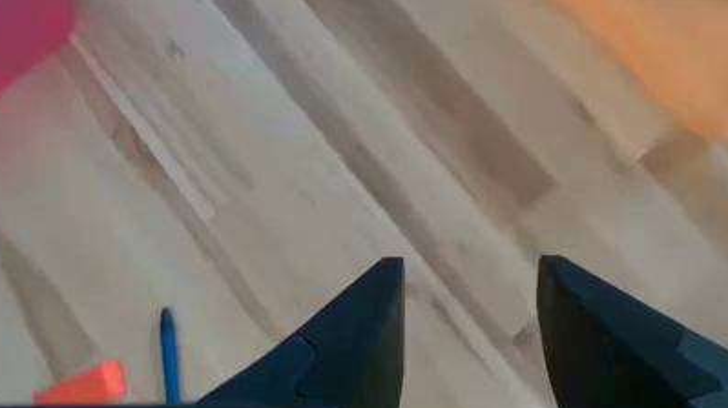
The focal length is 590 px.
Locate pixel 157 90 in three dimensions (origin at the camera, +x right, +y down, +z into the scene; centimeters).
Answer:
(-12.9, -7.2, 38.4)

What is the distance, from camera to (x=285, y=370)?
6.7 centimetres

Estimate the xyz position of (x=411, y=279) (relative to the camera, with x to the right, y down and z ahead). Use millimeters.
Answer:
(28, 44, 344)

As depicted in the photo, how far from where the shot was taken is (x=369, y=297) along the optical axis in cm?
8.8

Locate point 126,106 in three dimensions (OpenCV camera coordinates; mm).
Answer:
(-148, -62, 386)

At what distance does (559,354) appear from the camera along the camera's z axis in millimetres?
92

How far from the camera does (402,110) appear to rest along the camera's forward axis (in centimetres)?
35.7

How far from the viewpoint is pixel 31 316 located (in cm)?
37.9

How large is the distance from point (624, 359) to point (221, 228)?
1.048 feet

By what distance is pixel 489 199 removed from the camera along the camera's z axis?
1.121 ft

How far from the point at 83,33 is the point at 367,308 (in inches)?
15.12

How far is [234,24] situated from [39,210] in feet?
0.549

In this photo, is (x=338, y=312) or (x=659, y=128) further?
(x=659, y=128)

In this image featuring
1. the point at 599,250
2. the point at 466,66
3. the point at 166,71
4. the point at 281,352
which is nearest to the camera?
the point at 281,352

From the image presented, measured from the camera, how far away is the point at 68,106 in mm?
393

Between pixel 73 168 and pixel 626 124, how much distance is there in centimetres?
34.0

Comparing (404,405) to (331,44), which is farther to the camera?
(331,44)

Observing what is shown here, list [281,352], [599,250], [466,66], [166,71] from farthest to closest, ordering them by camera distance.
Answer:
[166,71] → [466,66] → [599,250] → [281,352]

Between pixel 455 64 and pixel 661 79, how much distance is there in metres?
0.123

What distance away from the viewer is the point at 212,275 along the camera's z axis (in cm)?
36.4

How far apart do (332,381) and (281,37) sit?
0.338 m

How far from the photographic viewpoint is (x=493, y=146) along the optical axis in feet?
1.132

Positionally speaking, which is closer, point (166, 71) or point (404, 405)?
point (404, 405)
